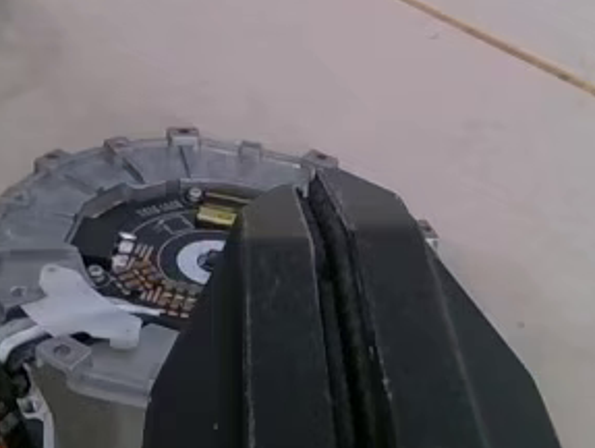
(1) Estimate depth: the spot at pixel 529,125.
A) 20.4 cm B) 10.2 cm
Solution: A
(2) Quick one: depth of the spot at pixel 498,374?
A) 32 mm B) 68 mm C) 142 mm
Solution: B
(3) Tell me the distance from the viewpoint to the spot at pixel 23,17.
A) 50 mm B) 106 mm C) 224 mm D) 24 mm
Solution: C
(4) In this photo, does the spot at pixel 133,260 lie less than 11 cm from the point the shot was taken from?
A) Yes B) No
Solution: B
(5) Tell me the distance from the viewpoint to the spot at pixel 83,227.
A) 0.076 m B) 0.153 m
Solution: B
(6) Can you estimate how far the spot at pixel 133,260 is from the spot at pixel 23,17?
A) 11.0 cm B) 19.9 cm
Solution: A
